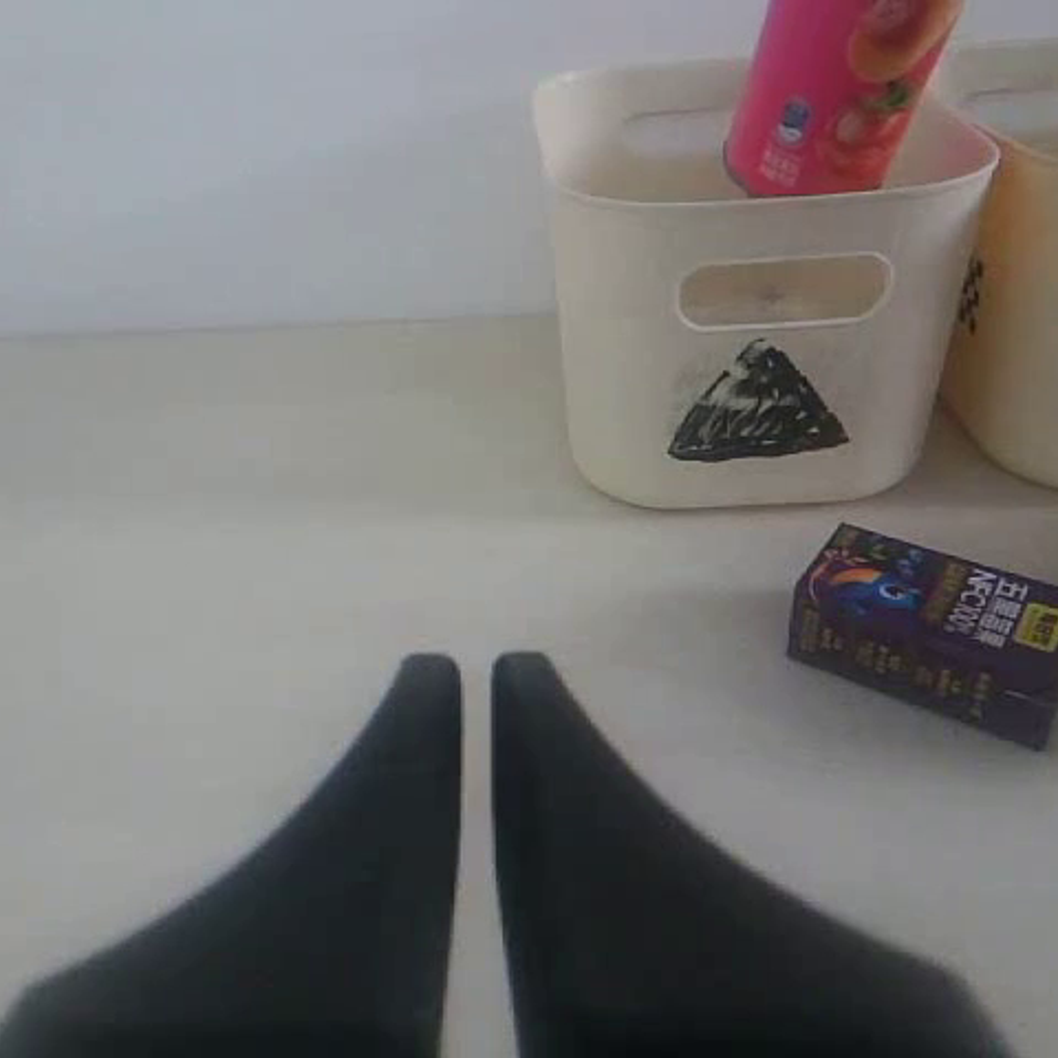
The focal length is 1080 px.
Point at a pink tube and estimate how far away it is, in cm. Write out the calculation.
Pixel: (840, 89)
Edges: (749, 64), (913, 116)
Apparent size = √((913 − 749)² + (116 − 64)²) = 172 px
Physical size ≈ 6.6 cm
Distance from the camera = focal length × physical size / apparent size = 1080 × 6.6 / 172 = 41.4 cm
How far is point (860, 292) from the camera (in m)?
0.460
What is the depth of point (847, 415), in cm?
45.4
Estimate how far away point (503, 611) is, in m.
0.441
